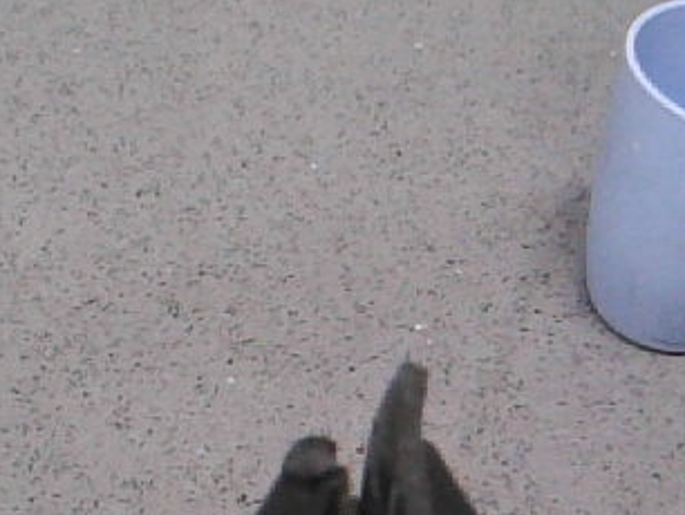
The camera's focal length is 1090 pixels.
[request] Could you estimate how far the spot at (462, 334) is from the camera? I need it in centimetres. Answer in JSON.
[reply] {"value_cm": 38.7}
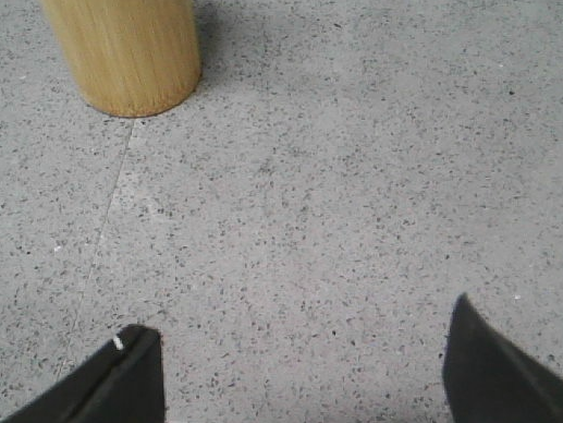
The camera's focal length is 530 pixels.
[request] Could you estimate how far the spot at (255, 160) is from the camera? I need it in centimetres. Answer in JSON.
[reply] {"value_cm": 31.8}
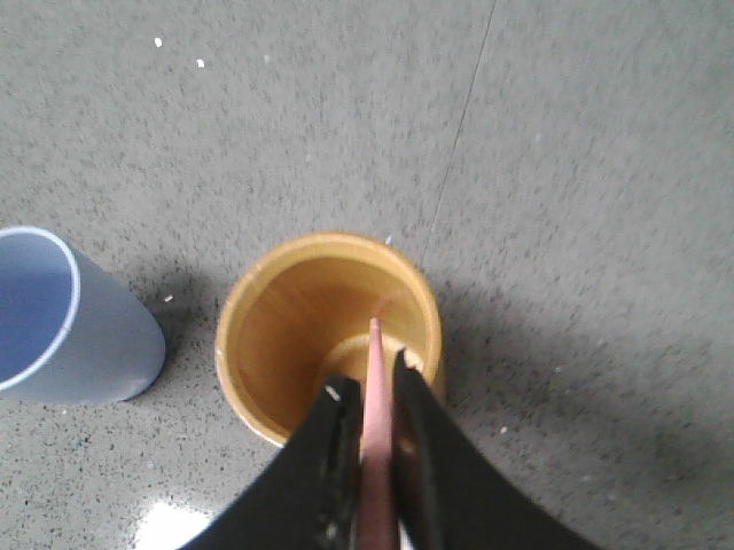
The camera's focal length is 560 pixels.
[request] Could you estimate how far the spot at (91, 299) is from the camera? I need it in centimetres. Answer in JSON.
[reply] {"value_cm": 26.0}
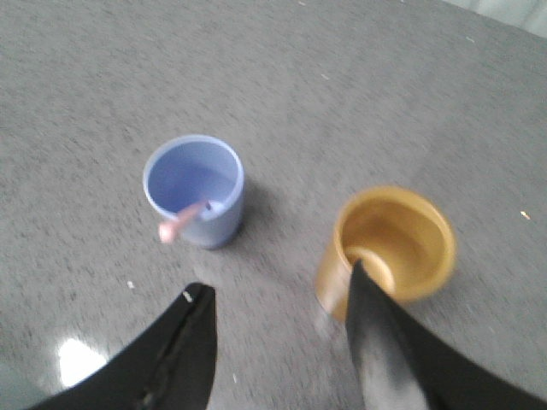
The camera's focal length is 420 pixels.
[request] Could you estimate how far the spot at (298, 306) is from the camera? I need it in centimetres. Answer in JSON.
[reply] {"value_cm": 39.6}
